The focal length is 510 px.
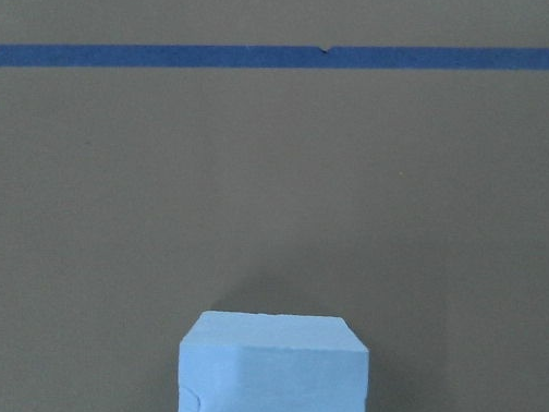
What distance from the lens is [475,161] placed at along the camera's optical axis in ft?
0.745

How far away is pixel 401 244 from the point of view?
22.5 cm

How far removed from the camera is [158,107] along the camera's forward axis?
228mm

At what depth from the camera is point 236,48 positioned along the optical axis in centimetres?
22.9

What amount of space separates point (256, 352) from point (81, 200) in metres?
0.116

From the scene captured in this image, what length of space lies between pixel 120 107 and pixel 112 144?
0.67 inches

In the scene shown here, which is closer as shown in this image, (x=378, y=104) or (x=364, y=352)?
(x=364, y=352)

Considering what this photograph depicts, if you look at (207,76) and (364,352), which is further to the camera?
(207,76)

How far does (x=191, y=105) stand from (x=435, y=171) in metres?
0.113

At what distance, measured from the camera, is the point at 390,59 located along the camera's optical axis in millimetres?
229

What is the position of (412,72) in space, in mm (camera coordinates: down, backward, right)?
(-60, -229, 62)

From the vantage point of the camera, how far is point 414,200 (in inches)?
8.89

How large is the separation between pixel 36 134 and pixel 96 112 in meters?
0.028

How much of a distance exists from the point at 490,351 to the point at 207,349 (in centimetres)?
13.6

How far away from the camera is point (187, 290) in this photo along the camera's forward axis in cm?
22.3

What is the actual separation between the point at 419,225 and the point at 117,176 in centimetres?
13.7

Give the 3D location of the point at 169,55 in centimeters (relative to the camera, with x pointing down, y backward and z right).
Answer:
(-6.8, -22.9, -4.7)

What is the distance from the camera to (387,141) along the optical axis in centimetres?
22.7

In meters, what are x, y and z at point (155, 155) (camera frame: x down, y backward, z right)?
(-0.022, -0.226, -0.053)

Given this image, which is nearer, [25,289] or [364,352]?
[364,352]

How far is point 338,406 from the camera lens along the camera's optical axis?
155mm
